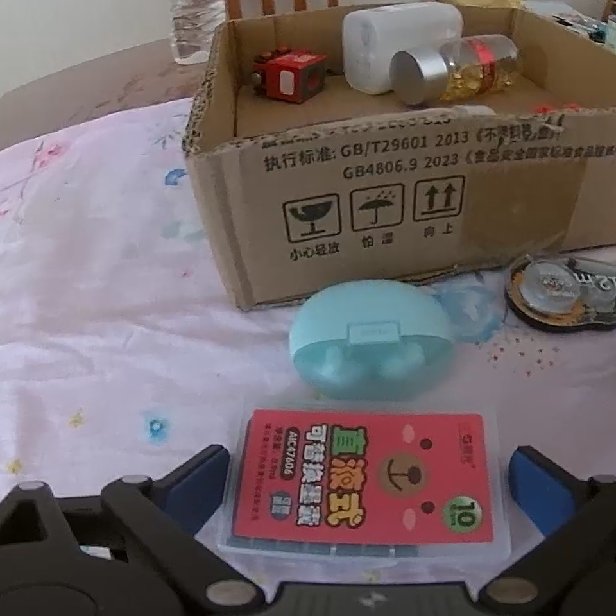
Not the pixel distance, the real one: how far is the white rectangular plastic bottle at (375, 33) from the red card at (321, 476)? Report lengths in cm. Close to 27.9cm.
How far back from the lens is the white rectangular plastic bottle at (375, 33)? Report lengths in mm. The camera is 272mm from the white rectangular plastic bottle at (375, 33).
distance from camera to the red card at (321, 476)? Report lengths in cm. 14.1cm from the camera.
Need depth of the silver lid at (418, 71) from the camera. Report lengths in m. It's about 0.267m away.
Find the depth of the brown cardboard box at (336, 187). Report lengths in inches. About 6.2in.
